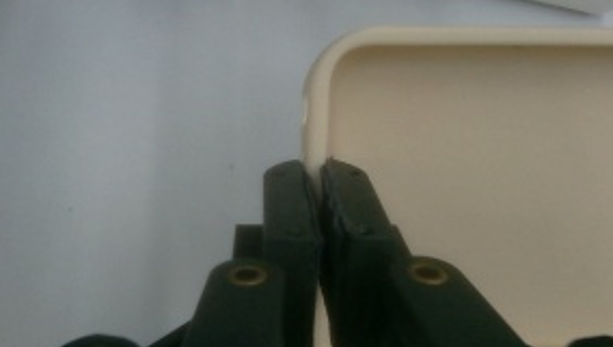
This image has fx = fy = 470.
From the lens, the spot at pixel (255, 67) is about 0.221 m away.
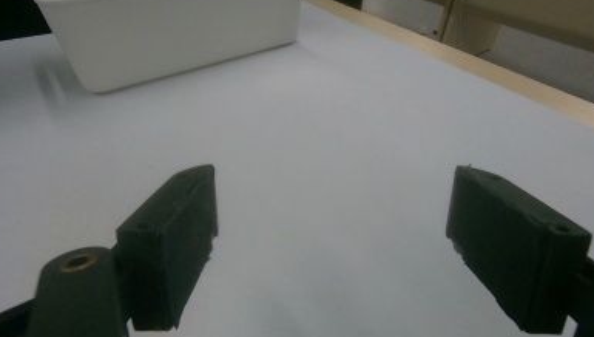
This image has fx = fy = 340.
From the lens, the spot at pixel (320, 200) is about 0.243 m away.
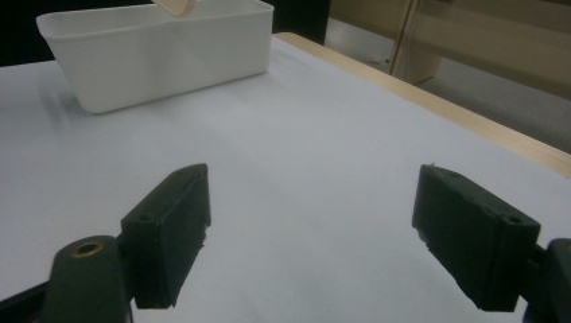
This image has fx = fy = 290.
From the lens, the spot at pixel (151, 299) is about 0.068 m away.
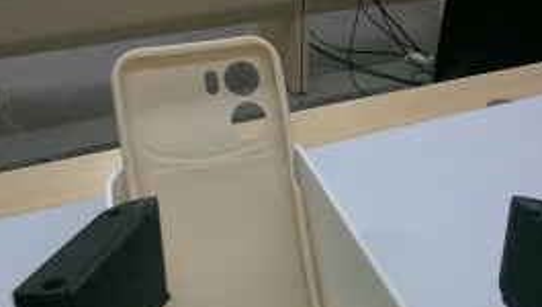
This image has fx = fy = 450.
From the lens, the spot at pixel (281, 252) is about 0.231 m away.
